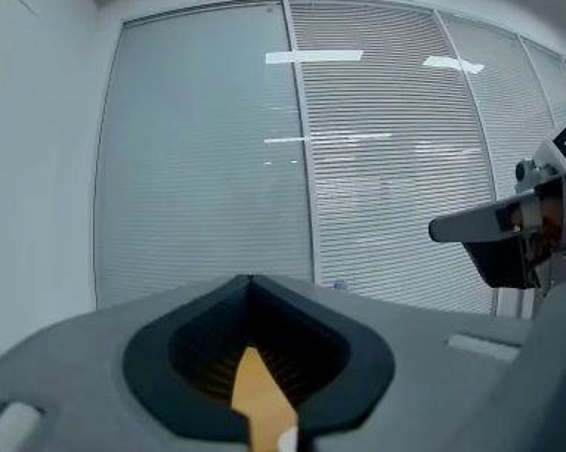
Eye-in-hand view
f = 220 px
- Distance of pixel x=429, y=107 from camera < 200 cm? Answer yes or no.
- yes
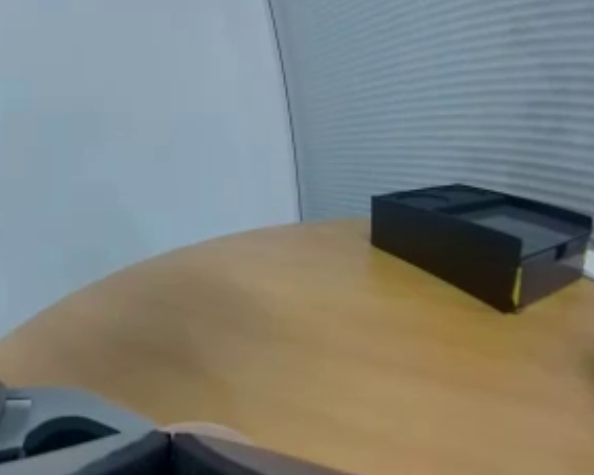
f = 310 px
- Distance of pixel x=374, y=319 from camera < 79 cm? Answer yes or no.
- yes
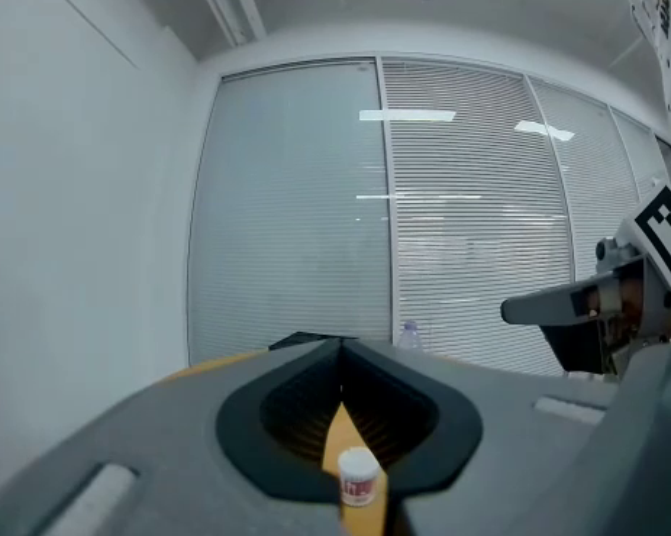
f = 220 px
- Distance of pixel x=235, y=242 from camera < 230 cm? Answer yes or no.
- yes
